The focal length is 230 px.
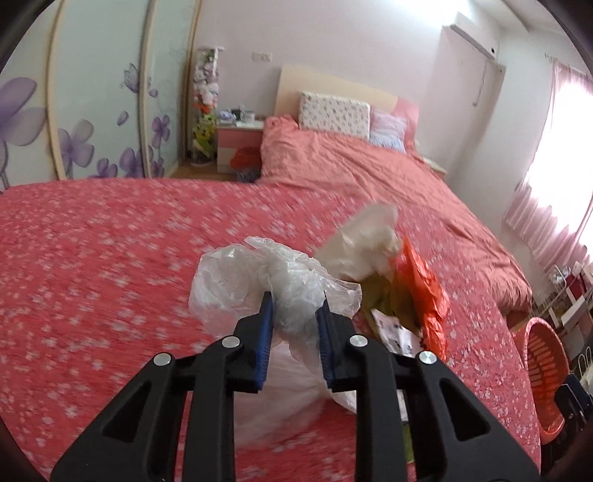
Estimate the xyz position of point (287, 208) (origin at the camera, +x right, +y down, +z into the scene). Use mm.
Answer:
(-12, -50, 337)

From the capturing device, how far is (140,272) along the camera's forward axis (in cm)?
19.7

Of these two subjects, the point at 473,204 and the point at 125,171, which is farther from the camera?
the point at 473,204

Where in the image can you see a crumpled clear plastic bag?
[256, 274]

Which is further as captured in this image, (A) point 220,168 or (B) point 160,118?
(A) point 220,168

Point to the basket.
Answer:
(545, 356)

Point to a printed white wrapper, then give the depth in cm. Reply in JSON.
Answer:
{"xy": [392, 329], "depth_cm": 15.1}

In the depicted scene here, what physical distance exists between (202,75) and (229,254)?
210.5 centimetres

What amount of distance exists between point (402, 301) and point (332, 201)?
0.720ft

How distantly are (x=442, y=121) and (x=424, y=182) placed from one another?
1457 millimetres

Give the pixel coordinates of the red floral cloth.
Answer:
(92, 259)

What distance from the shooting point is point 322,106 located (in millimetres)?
1740

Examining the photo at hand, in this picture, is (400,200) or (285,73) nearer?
(400,200)

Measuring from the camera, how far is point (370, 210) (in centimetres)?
24.6

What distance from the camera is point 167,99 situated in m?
1.352

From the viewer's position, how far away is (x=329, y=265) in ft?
0.751

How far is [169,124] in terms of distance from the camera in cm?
154.3

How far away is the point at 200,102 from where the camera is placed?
64.75 inches

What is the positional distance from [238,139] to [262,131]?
8.38 inches

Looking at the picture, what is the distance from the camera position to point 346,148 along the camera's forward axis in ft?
5.226

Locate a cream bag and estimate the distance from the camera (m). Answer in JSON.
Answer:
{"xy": [366, 237], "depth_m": 0.223}

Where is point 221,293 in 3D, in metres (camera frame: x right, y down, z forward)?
(-0.040, 0.028, 0.117)
